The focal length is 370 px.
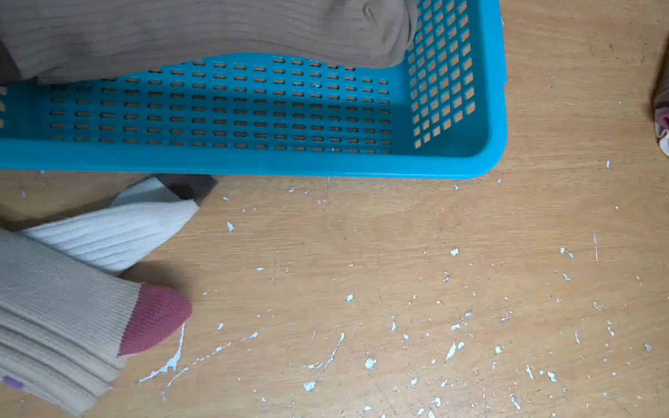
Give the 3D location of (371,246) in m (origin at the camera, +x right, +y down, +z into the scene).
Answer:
(0.034, 0.031, 0.319)

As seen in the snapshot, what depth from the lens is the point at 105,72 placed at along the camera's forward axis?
11.69 inches

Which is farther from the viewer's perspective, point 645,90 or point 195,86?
point 645,90

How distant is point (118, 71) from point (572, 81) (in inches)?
16.79

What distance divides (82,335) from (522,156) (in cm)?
38.3

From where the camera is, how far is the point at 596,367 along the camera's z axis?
33.3cm

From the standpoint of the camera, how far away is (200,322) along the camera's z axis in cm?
28.9

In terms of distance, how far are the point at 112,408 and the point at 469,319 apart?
0.913ft

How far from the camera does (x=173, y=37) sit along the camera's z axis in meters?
0.297

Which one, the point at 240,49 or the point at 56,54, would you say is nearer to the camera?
the point at 56,54

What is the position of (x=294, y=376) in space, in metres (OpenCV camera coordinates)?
(-0.030, 0.122, 0.291)

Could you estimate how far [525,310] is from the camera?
1.086 ft

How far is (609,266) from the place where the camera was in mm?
356

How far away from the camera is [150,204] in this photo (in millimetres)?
277

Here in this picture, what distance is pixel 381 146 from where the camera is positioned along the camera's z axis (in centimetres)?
33.3

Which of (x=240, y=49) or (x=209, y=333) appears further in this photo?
(x=240, y=49)

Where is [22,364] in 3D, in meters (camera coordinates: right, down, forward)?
(-0.176, 0.084, 0.234)

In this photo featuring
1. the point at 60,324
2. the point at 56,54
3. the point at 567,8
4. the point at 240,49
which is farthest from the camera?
the point at 567,8

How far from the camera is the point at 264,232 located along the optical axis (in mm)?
307

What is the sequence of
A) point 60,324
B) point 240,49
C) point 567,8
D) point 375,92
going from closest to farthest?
point 60,324
point 240,49
point 375,92
point 567,8

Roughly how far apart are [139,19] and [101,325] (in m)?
0.196

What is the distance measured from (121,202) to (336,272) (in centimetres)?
16.1

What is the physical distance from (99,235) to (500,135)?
277mm
